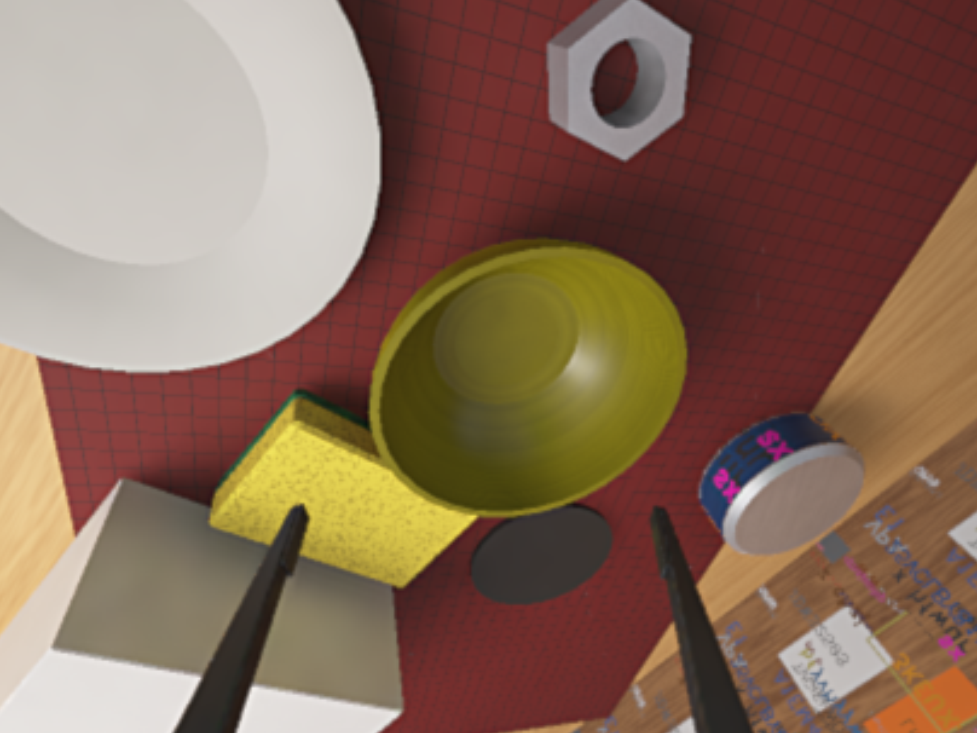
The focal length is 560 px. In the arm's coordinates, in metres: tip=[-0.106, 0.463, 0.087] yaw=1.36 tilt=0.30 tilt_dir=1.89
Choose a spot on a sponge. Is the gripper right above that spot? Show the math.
Sponge: pixel (337, 494)
Going straight down, the gripper lands at: (427, 319)
Error right in the picture ≈ -0.046 m
Error up in the picture ≈ -0.067 m
Picture right, in the arm's axes = (cos(yaw), sin(yaw)) = (cos(1.36), sin(1.36)) = (0.209, 0.978)
Picture up, in the arm's axes = (-sin(yaw), cos(yaw)) = (-0.978, 0.209)
Move = error right × picture right + error up × picture up = -0.046 × (0.209, 0.978) + (-0.067) × (-0.978, 0.209) = (0.056, -0.059) m
Target = tip + move = (-0.106, 0.463) + (0.056, -0.059) = (-0.050, 0.404) m
Length of the move = √(0.056² + (-0.059)²) = 0.081 m
Lined up (within 0.02 m)? 0.081 ≥ 0.02, so no
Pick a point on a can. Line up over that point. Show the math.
Can: pixel (779, 485)
Going straight down, the gripper lands at: (427, 319)
Error right in the picture ≈ 0.167 m
Error up in the picture ≈ -0.107 m
Picture right, in the arm's axes = (cos(yaw), sin(yaw)) = (cos(1.36), sin(1.36)) = (0.209, 0.978)
Picture up, in the arm's axes = (-sin(yaw), cos(yaw)) = (-0.978, 0.209)
Move = error right × picture right + error up × picture up = 0.167 × (0.209, 0.978) + (-0.107) × (-0.978, 0.209) = (0.140, 0.141) m
Target = tip + move = (-0.106, 0.463) + (0.140, 0.141) = (0.034, 0.604) m
Length of the move = √(0.140² + 0.141²) = 0.199 m
Lined up already (within 0.02 m)? 0.199 ≥ 0.02, so no
